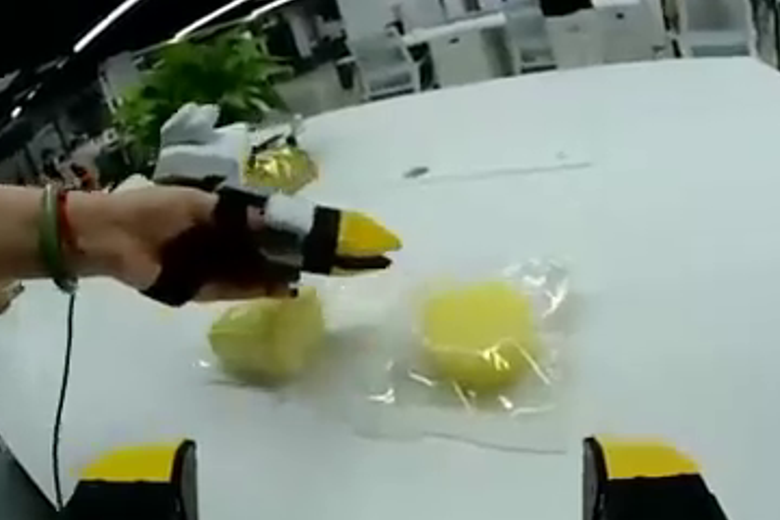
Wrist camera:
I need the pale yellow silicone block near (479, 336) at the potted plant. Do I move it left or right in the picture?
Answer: Left.
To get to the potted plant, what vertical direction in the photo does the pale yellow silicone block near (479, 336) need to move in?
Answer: Up.
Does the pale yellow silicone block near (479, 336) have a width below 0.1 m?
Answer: Yes.
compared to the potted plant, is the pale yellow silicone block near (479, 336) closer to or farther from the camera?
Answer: Closer.
